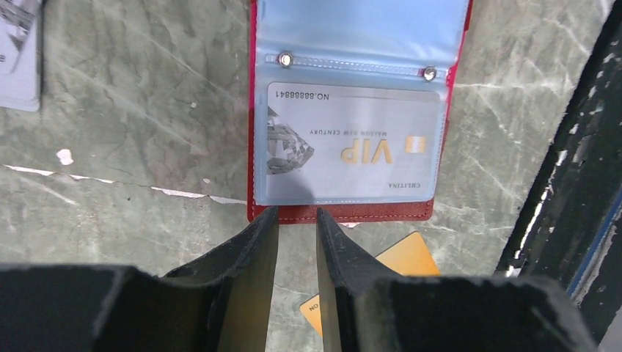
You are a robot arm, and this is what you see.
Operator: Should someone push the orange-gold VIP card at (x=407, y=258) leftward, as the camera sees it, to bring it within the gripper's reach?
Robot: yes
Operator: Suppose the orange-gold VIP card at (x=407, y=258) gets bumped rightward in the photo. Does that move it toward the centre?
Robot: no
